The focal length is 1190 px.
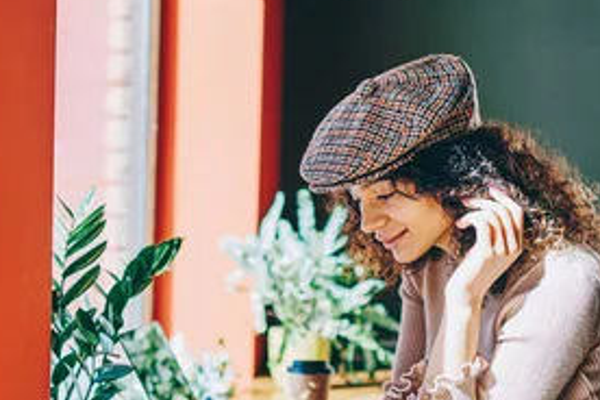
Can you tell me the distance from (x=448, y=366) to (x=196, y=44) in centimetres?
239

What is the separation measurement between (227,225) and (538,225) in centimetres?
218

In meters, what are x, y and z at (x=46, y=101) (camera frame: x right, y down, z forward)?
(-0.38, -0.15, 1.77)

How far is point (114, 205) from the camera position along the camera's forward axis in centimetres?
356

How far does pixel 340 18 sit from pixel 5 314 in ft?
10.0

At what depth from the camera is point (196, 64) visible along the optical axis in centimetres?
394

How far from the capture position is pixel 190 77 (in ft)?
12.9

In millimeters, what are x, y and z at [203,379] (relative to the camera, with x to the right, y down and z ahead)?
(-244, 452, 2964)

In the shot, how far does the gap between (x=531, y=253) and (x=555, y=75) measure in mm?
2738

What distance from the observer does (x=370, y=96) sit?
5.95ft

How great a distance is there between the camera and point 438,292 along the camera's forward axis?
2.03m

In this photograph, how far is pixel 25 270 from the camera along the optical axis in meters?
1.70

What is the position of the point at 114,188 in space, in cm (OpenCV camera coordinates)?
(-56, -4, 355)

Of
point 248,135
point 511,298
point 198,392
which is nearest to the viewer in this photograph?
point 511,298

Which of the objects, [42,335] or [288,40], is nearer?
[42,335]

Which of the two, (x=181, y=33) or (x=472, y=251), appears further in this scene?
(x=181, y=33)

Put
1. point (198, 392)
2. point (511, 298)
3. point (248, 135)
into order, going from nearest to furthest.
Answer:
point (511, 298)
point (198, 392)
point (248, 135)

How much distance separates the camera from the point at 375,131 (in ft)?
5.80

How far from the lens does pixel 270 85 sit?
164 inches

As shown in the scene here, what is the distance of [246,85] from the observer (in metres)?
3.93

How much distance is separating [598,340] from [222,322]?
89.2 inches

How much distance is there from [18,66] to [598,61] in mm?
3153

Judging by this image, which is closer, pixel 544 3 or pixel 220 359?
pixel 220 359
